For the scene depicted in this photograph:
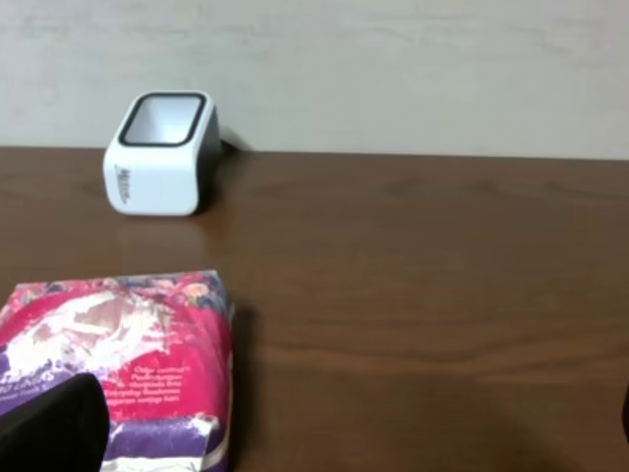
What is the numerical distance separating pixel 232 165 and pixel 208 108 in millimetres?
95

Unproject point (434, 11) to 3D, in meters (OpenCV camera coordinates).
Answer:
(0.123, -0.229, 0.513)

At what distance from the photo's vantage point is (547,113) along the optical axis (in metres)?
0.546

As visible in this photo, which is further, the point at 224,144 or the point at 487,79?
the point at 224,144

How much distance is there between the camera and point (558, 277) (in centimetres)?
38.6

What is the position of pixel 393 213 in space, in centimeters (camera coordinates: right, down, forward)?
(7.6, -2.2, 48.5)

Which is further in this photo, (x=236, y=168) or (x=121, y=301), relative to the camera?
(x=236, y=168)

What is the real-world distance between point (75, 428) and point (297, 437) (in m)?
0.213

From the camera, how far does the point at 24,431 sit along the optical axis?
0.078 m

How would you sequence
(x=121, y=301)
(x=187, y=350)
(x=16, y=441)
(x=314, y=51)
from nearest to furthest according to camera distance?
1. (x=16, y=441)
2. (x=187, y=350)
3. (x=121, y=301)
4. (x=314, y=51)

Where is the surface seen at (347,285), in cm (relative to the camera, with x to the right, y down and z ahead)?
(2.6, 3.8, 39.5)

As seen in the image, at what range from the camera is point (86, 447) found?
0.091 meters

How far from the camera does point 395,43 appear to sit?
536 mm

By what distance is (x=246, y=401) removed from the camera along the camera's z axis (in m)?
0.307

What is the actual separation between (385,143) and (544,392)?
36.6 centimetres

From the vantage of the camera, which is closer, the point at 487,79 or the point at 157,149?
the point at 157,149

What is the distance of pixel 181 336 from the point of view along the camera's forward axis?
10.52 inches

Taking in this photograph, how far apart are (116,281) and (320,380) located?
0.137m

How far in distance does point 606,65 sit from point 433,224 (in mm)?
263

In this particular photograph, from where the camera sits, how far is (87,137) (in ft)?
2.145

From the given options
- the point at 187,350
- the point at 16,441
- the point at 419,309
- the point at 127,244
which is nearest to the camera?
the point at 16,441

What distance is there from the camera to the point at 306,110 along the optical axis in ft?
1.938
